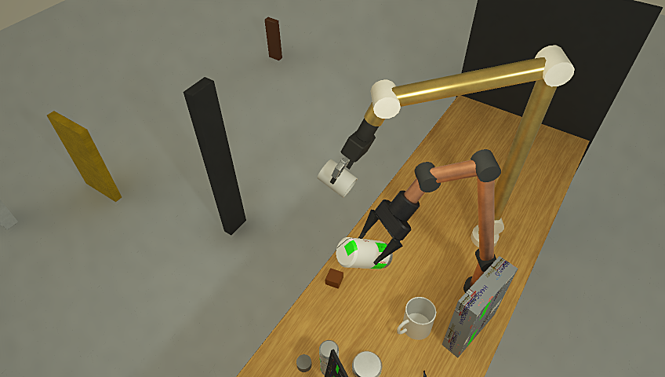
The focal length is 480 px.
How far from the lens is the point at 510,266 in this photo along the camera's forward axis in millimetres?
1285

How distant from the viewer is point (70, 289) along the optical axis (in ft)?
8.193

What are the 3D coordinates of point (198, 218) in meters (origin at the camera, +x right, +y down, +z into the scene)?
(-0.788, 0.178, 2.807)

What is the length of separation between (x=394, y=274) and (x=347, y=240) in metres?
0.404

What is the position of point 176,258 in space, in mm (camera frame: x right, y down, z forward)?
(-861, 386, 2619)

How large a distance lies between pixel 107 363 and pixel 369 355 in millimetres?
1491

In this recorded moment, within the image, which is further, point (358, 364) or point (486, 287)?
point (358, 364)

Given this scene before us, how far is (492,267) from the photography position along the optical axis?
4.212 ft

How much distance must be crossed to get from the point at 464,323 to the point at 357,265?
1.066 feet

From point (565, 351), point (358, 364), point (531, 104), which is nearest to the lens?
point (531, 104)

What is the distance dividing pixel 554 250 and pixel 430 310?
60.09 inches

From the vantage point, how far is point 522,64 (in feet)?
3.736

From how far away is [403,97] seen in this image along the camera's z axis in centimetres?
118.5

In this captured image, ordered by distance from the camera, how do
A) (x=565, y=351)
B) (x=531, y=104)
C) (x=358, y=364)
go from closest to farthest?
(x=531, y=104) < (x=358, y=364) < (x=565, y=351)

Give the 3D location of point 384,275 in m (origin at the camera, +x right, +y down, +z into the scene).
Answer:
(0.173, 0.287, 1.575)

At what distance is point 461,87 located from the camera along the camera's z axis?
116.2 centimetres

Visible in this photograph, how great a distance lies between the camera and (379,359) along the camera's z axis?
1.350m

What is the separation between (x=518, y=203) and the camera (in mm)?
1776

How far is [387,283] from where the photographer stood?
1555 millimetres

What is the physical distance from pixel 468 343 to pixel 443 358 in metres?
0.085

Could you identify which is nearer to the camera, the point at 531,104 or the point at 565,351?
the point at 531,104

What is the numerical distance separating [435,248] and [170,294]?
4.900 ft

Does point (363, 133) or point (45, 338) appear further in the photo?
point (45, 338)
